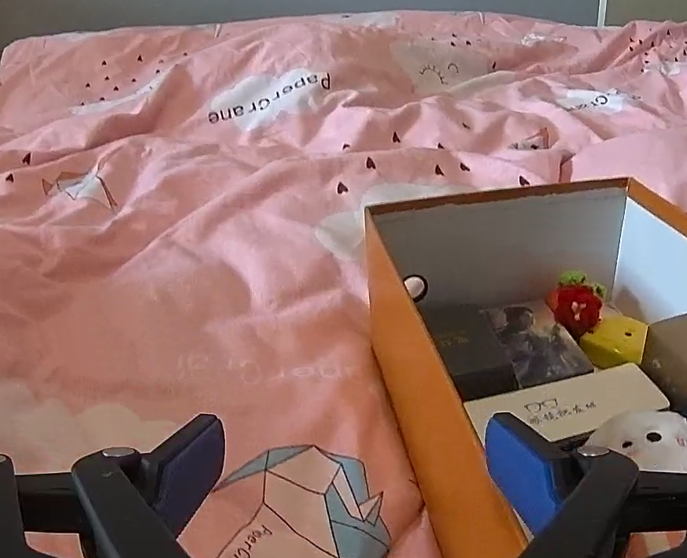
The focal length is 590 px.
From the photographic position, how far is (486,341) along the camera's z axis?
0.317 meters

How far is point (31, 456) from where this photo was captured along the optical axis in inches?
11.32

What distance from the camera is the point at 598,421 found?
10.22 inches

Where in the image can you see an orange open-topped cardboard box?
(416, 382)

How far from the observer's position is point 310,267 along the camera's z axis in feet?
1.477

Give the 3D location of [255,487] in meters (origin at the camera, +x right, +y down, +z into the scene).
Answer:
(-0.048, 0.112, 0.301)

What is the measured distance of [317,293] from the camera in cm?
43.2

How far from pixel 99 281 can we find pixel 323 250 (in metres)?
0.182

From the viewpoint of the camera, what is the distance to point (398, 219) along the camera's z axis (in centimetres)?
36.7

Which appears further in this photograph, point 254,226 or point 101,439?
point 254,226

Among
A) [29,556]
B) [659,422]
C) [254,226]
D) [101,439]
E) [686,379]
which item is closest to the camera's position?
[29,556]

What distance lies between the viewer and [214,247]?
46.8cm

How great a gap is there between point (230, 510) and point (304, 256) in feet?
0.732

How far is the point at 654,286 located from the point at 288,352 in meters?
0.257

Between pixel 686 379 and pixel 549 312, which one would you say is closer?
pixel 686 379

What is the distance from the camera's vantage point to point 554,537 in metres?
0.072

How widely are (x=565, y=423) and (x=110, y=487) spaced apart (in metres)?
0.230

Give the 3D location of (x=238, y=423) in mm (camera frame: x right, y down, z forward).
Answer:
(-62, 85, 338)
